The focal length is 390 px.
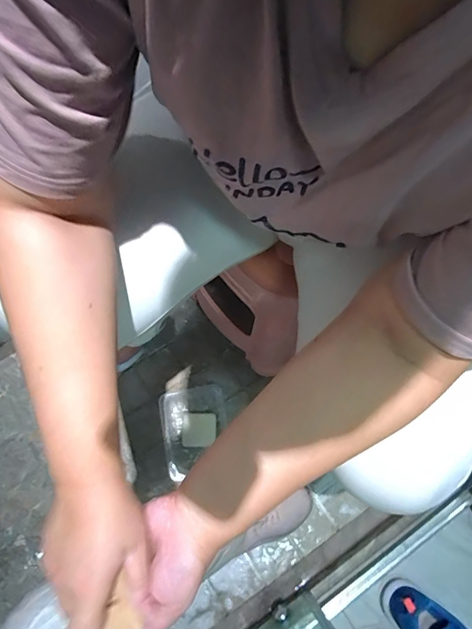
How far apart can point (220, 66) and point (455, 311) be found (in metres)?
0.207

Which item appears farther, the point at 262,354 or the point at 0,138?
the point at 262,354

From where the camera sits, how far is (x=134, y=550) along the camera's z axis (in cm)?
30.5

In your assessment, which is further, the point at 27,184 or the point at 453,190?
the point at 27,184

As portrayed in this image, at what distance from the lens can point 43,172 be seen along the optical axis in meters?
0.267

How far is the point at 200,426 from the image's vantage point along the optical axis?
82.8 centimetres

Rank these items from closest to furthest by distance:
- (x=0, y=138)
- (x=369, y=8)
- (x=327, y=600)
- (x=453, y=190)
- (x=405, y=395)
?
(x=369, y=8) → (x=453, y=190) → (x=0, y=138) → (x=405, y=395) → (x=327, y=600)

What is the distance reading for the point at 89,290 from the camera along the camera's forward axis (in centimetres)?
32.0

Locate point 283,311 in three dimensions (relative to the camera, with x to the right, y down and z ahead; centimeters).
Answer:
(8.3, -0.3, 67.2)

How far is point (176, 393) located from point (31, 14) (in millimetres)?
738

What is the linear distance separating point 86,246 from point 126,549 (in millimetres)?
250

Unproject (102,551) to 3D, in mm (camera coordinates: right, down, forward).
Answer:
(-106, 188, 293)

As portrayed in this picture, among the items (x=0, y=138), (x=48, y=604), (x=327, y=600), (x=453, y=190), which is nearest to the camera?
(x=453, y=190)

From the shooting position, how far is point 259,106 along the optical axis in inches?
9.16

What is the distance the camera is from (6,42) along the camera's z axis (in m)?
0.205

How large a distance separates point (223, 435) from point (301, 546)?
0.594 metres

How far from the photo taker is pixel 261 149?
0.863ft

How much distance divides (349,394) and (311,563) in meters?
0.696

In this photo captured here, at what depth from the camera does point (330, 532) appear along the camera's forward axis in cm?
79.6

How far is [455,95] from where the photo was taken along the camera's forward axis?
0.192m

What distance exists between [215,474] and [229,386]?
564 mm

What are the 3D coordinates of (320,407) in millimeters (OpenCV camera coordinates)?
(69, 76, 311)

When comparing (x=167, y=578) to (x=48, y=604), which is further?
(x=48, y=604)
